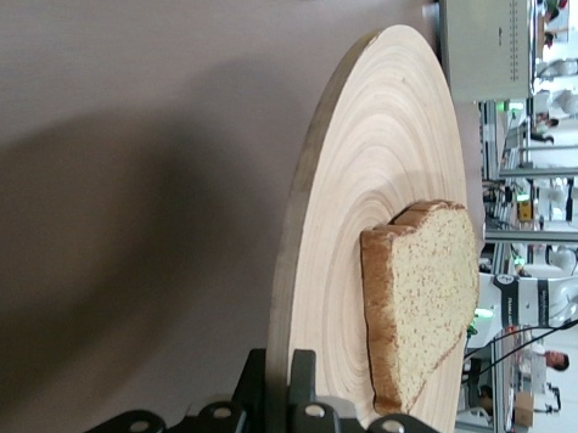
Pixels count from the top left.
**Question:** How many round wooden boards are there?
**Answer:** One.

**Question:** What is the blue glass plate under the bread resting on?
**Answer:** The plate isn't blue glass; it looks like pale wood, and it rests on a greyish-brown surface.

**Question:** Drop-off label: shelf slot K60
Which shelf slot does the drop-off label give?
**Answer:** The drop-off label gives shelf slot K60.

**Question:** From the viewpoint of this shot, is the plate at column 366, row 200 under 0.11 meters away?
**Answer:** No

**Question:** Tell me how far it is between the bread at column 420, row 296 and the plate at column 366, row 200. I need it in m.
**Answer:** Roughly 0.076 meters

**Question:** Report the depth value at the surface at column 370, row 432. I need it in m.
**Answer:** Roughly 0.109 meters

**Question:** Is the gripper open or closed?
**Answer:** Closed on the board's edge.

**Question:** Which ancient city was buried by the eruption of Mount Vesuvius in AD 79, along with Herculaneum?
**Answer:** Pompeii was buried along with Herculaneum.

